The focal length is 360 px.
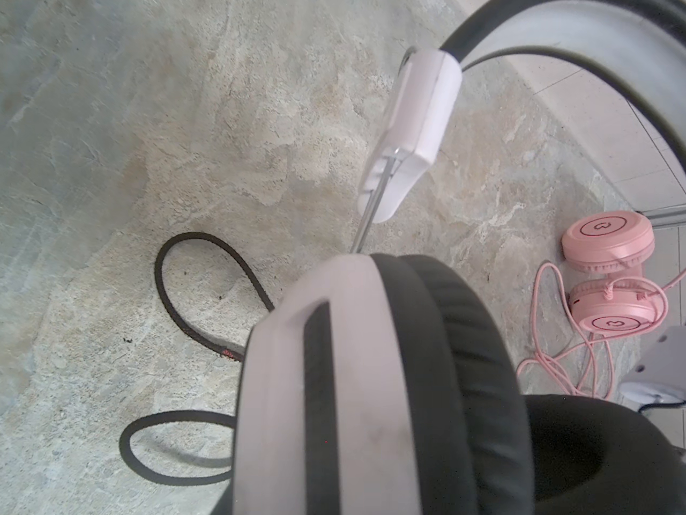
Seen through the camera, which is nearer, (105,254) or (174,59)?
(105,254)

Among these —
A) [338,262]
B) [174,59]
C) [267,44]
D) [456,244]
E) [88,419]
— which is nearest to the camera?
[338,262]

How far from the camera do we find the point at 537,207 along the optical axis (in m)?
0.515

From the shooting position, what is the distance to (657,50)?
13.3 centimetres

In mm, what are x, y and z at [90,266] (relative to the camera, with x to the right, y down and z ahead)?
(-141, 5, 195)

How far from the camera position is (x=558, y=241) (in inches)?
21.44

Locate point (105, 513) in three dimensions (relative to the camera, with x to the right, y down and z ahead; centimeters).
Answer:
(-13.0, 13.1, 18.7)

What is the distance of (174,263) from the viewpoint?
0.727 feet

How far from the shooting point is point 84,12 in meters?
0.207

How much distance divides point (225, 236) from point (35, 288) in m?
0.105

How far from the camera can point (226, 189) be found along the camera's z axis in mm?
247

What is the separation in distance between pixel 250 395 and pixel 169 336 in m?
0.178

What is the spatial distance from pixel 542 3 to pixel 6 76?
0.811ft

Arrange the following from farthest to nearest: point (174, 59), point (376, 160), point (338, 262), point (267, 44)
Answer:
point (267, 44) > point (174, 59) > point (376, 160) > point (338, 262)

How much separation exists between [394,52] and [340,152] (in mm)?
130

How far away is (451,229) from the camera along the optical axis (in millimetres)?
392

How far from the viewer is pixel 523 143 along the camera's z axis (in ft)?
1.659

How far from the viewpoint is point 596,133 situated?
24.88 inches

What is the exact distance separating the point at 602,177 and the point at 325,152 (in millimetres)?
616

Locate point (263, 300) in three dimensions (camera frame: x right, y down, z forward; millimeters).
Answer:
(-57, 29, 253)

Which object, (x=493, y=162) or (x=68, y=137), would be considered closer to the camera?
(x=68, y=137)

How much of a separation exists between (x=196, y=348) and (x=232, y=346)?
2.4cm

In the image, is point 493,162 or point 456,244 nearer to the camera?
point 456,244
